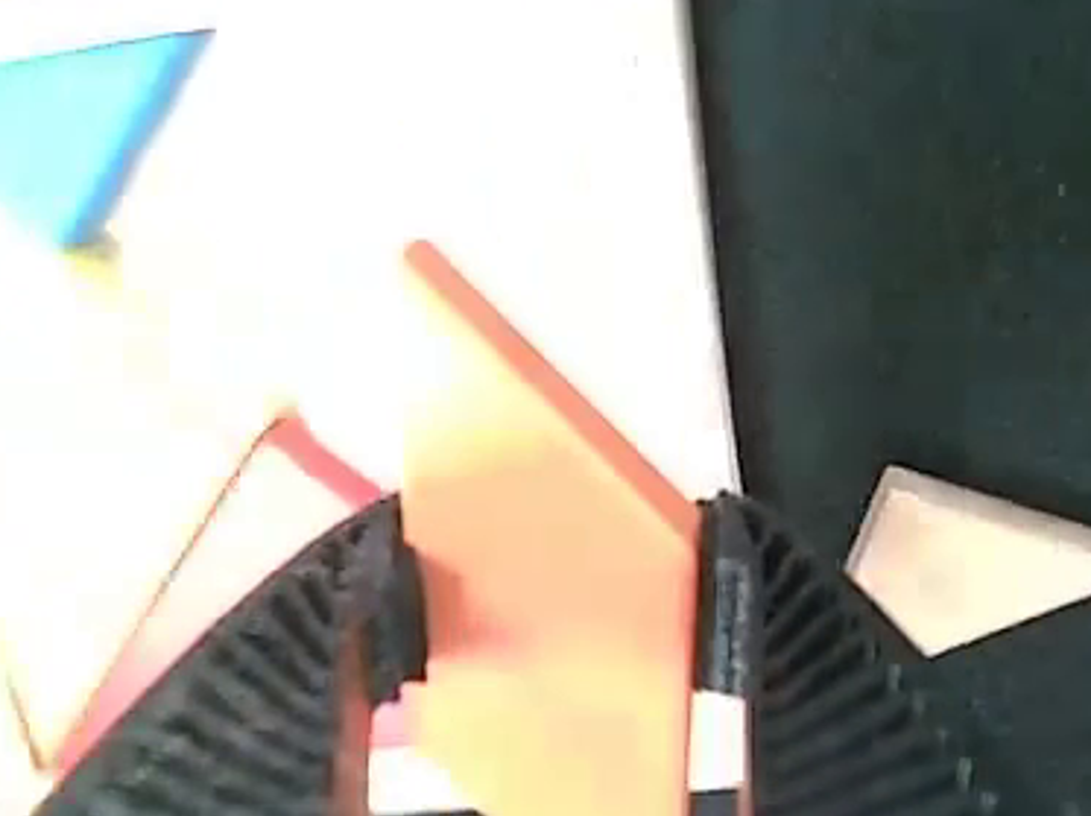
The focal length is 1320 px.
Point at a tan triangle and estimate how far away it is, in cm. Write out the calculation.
Location: (960, 560)
Edge pixels: (976, 638), (1017, 507)
Apparent span = √((1017 - 976)² + (638 - 507)²) = 137 px
True span ≈ 1.9 cm
Distance from the camera = focal length · true span / apparent span = 1320 · 1.9 / 137 = 18.3 cm
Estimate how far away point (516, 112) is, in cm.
16.8
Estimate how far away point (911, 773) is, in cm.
9.4
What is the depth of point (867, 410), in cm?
17.7
